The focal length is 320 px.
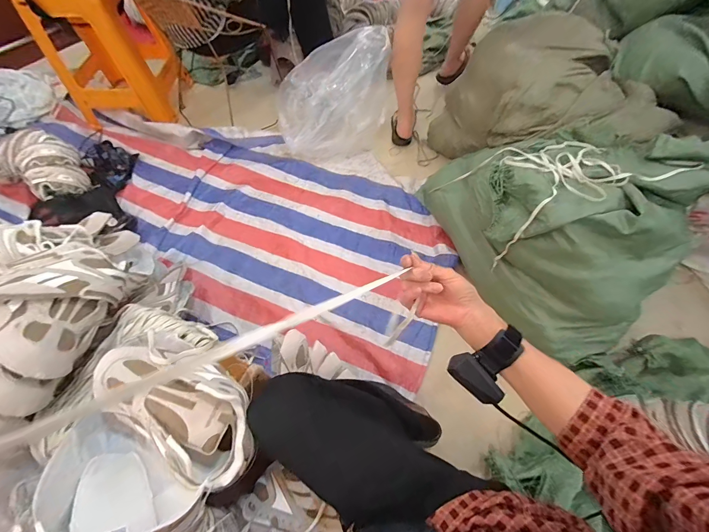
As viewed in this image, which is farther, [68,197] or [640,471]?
[68,197]

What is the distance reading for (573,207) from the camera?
67.1cm

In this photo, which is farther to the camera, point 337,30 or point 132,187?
point 337,30

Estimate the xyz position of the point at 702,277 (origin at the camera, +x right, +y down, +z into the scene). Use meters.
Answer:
(1.091, 0.037, 1.001)

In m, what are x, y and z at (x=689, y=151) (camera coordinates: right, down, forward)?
(0.715, -0.245, 0.682)

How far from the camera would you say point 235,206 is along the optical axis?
3.741 ft

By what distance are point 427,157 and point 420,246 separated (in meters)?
0.45

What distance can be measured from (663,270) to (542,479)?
1.731 ft

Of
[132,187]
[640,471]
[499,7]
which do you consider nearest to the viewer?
[640,471]

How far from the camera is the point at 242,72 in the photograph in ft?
5.14

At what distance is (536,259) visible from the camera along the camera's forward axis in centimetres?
74.6

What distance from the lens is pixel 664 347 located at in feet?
2.59

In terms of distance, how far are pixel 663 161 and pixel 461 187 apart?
442 mm

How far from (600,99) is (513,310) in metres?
0.64

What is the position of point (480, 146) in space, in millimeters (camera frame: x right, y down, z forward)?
(431, -408, 1093)

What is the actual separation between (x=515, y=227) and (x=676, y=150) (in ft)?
1.19

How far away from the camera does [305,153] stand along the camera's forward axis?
1223 mm

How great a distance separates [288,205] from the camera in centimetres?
114.8

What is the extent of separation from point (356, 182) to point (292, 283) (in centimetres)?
46.0

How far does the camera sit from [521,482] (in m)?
0.71

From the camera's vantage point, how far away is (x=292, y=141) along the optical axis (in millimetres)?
1208

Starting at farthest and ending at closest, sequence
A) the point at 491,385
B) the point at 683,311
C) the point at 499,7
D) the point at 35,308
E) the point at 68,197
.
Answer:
the point at 499,7
the point at 68,197
the point at 683,311
the point at 35,308
the point at 491,385

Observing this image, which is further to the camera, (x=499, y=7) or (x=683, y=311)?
(x=499, y=7)
